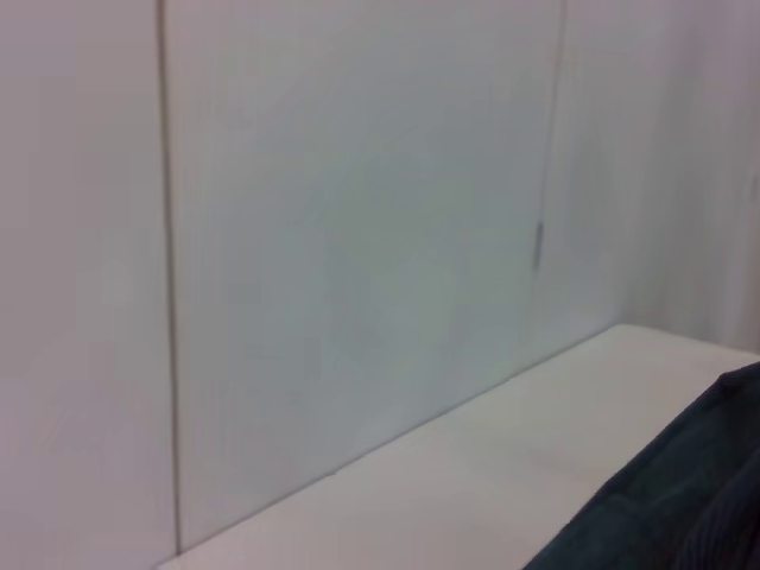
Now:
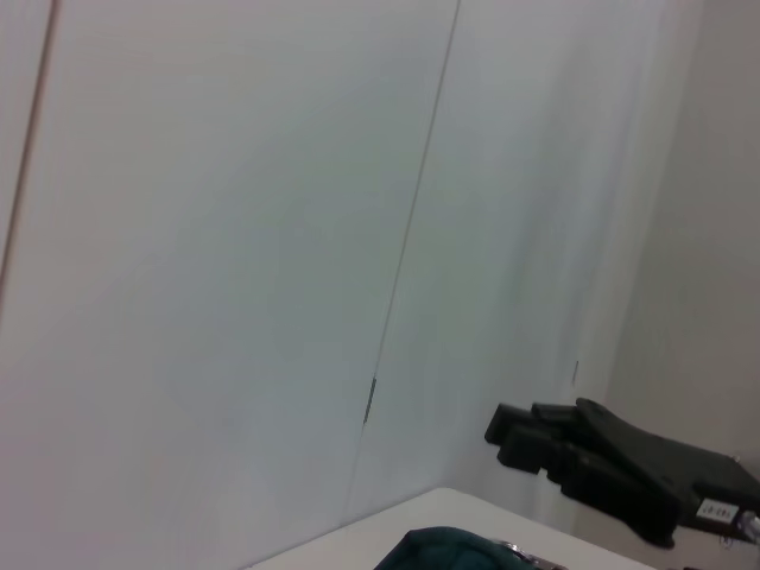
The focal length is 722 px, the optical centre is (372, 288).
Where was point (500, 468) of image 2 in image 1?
[682, 294]
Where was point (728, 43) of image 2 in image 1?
out of view
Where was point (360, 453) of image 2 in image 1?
[533, 298]
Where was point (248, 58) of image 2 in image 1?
out of view
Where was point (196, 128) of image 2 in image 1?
out of view
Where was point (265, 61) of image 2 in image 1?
out of view
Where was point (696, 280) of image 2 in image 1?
out of view
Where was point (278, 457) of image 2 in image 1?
[453, 311]
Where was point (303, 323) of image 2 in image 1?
[460, 170]
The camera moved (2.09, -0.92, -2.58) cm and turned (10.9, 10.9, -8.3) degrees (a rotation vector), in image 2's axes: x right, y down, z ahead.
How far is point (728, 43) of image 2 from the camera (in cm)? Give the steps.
Match in image 1: out of view, so can't triangulate
Depth by eye ≈ 154.6 cm
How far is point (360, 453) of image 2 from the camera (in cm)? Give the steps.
Match in image 1: (533, 298)
Lens distortion: small
With the camera's turn undone = (533, 298) rotated by (-10.9, -10.9, 8.3) degrees = (382, 449)
Parallax in x = 382 − 360 = 22 px
Pixels from centre = 382 − 372 = 10 px
Depth = (focal length × move right − pixels from centre × move ahead) / parallax = (722 × 2.09 − 10 × (-2.58)) / 22 = (1508.98 − (-25.8)) / 22 = 1534.78 / 22 = 69.8 cm
